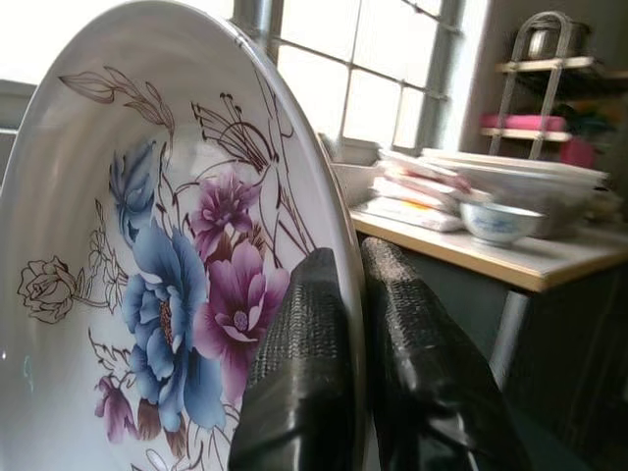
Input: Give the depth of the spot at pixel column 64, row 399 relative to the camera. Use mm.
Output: About 169 millimetres.
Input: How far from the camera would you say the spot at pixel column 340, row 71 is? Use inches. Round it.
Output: 35 inches, roughly.
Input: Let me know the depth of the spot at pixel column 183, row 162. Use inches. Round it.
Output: Around 6 inches.
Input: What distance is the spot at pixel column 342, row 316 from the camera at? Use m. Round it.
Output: Roughly 0.07 metres.
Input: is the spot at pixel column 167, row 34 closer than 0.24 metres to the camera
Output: Yes
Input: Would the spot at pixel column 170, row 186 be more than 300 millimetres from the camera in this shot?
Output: No
